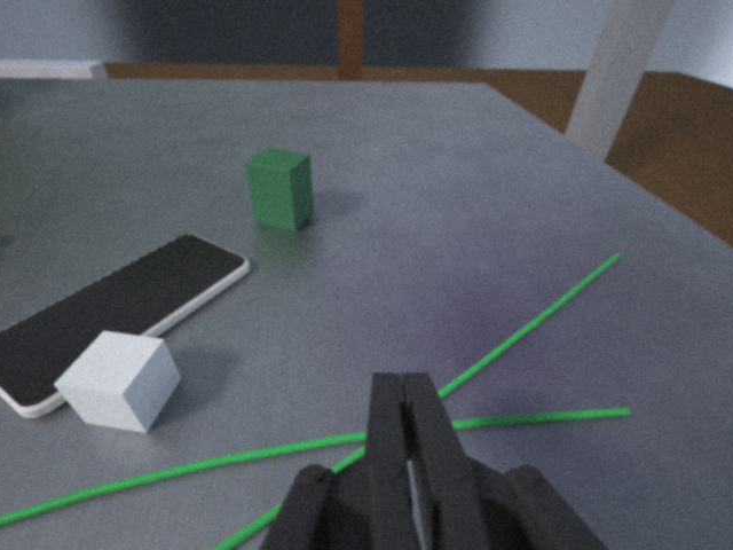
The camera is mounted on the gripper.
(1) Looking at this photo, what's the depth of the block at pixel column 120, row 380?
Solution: 17.3 cm
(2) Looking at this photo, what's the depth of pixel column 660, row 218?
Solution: 37.3 cm
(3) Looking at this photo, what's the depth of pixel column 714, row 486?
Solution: 17.5 cm
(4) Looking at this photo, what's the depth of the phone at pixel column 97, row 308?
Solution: 24.1 cm
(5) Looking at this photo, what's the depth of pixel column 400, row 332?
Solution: 24.4 cm
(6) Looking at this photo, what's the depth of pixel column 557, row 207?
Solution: 38.3 cm
